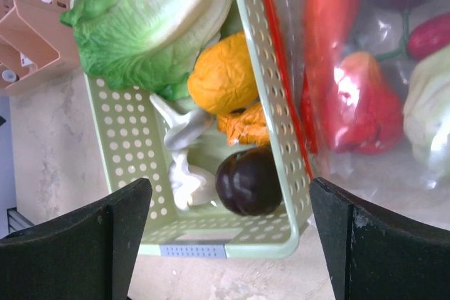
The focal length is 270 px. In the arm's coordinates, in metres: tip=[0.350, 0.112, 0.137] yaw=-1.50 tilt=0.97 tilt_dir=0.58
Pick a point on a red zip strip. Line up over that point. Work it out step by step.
Red zip strip: at (294, 115)
Spot straight below the gripper: (308, 160)
Offset right in the picture ≈ -0.001 m
Offset up in the picture ≈ 0.040 m
Picture right, in the arm's axes = (cos(yaw), sin(yaw)) = (cos(-1.50), sin(-1.50)) = (0.071, -0.997)
Picture up, in the arm's axes = (-sin(yaw), cos(yaw)) = (0.997, 0.071)
Move = offset right * picture right + offset up * picture up = -0.001 * (0.071, -0.997) + 0.040 * (0.997, 0.071) = (0.040, 0.004) m
New position = tip + move = (0.350, 0.112) + (0.040, 0.004) = (0.390, 0.116) m
Length of the move = sqrt(0.040^2 + 0.004^2) = 0.040 m
Already lined up (within 0.02 m)? 0.040 >= 0.02, so no
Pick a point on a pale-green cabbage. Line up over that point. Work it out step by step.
Pale-green cabbage: at (449, 101)
Spot straight below the gripper: (308, 160)
Offset right in the picture ≈ 0.097 m
Offset up in the picture ≈ 0.041 m
Picture right, in the arm's axes = (cos(yaw), sin(yaw)) = (cos(-1.50), sin(-1.50)) = (0.071, -0.997)
Picture up, in the arm's axes = (-sin(yaw), cos(yaw)) = (0.997, 0.071)
Move = offset right * picture right + offset up * picture up = 0.097 * (0.071, -0.997) + 0.041 * (0.997, 0.071) = (0.048, -0.094) m
New position = tip + move = (0.350, 0.112) + (0.048, -0.094) = (0.398, 0.018) m
Length of the move = sqrt(0.048^2 + (-0.094)^2) = 0.106 m
Already lined up (within 0.02 m)? 0.106 >= 0.02, so no
